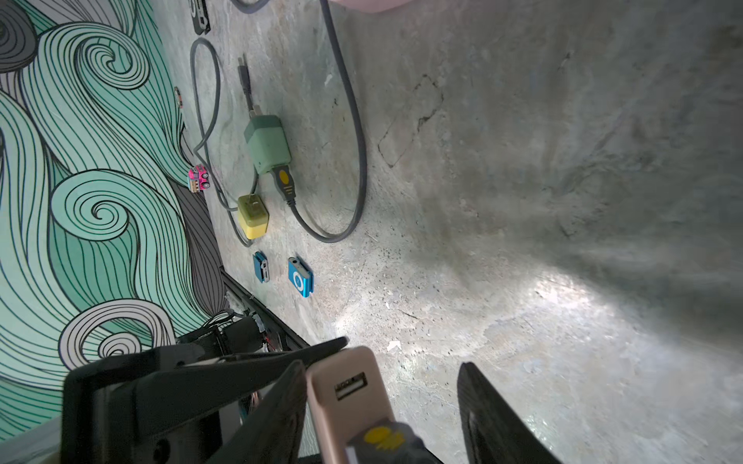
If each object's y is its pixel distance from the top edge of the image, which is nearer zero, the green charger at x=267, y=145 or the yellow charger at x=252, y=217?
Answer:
The green charger
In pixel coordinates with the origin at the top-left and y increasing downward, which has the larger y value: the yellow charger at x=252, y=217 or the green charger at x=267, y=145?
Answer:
The yellow charger
